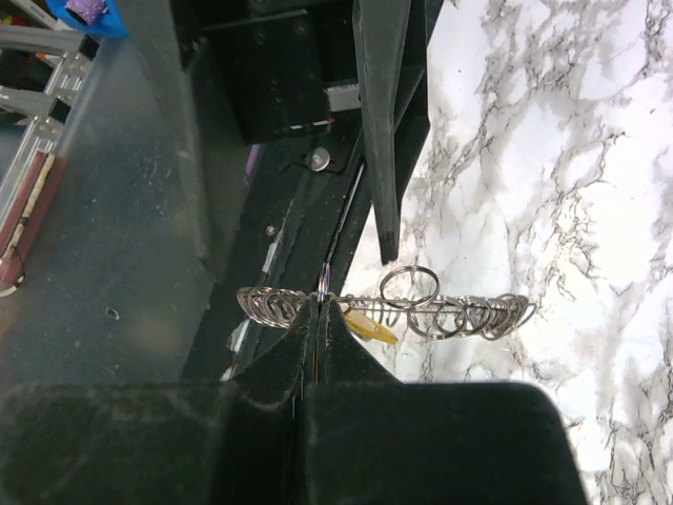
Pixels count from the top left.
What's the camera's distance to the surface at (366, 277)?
Around 0.443 m
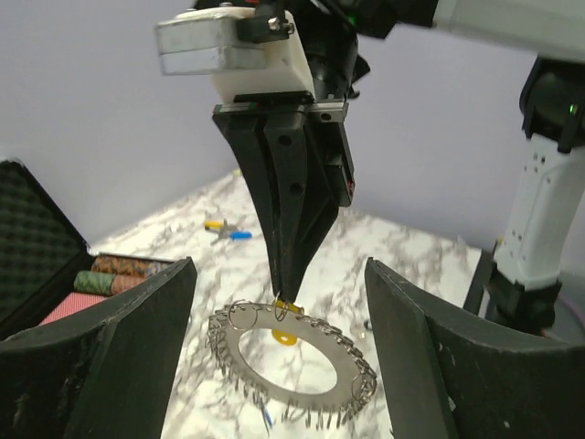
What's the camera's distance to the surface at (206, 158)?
Around 0.991 m
